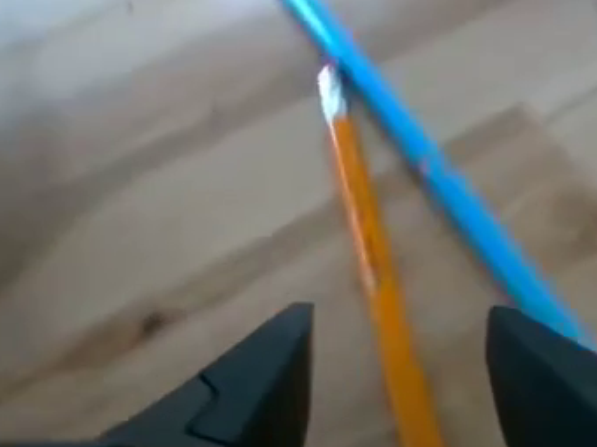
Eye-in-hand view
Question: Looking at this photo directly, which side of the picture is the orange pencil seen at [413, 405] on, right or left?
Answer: right

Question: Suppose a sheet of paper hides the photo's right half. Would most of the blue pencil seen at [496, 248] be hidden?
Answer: yes

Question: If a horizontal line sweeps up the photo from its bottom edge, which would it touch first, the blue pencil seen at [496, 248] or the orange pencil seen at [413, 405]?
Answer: the orange pencil

